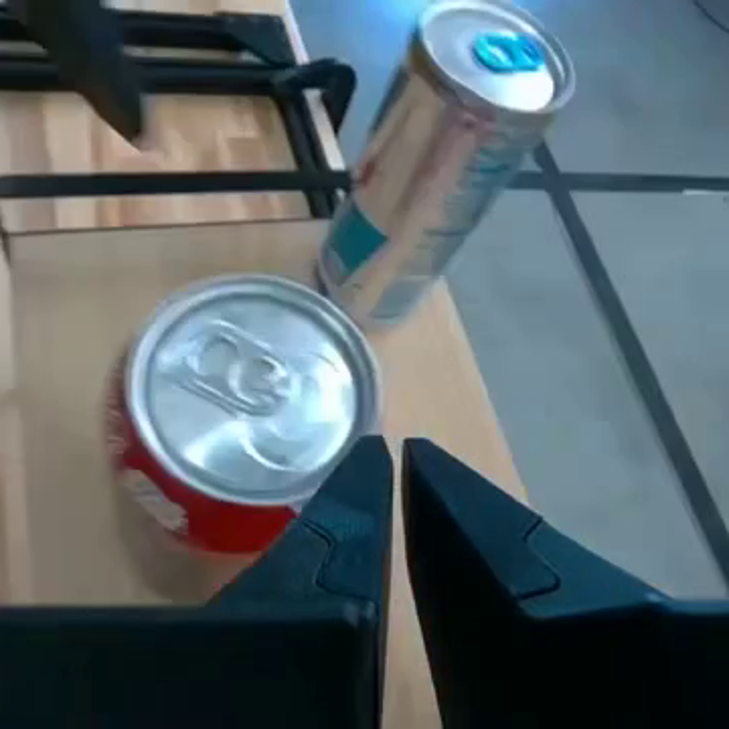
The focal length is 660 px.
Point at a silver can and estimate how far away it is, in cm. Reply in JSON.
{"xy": [482, 84], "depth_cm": 19.7}
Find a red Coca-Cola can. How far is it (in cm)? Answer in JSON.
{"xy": [244, 391], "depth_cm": 13.9}
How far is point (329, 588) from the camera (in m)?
0.060
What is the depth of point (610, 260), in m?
1.860
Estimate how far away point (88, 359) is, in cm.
26.3
